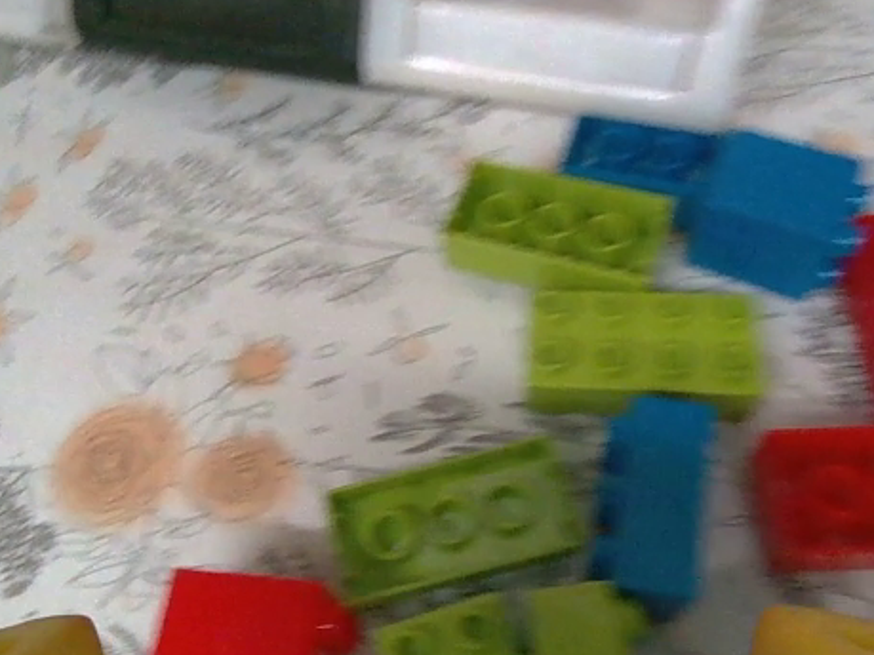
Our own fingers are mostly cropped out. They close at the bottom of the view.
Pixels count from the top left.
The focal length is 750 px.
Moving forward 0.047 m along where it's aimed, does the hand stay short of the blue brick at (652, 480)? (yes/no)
Yes
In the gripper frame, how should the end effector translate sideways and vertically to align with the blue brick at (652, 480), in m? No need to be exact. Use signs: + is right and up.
(+0.05, -0.03)
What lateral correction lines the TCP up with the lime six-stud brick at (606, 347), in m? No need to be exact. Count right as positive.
+0.05
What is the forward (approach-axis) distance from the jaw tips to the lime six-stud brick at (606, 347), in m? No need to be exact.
0.12
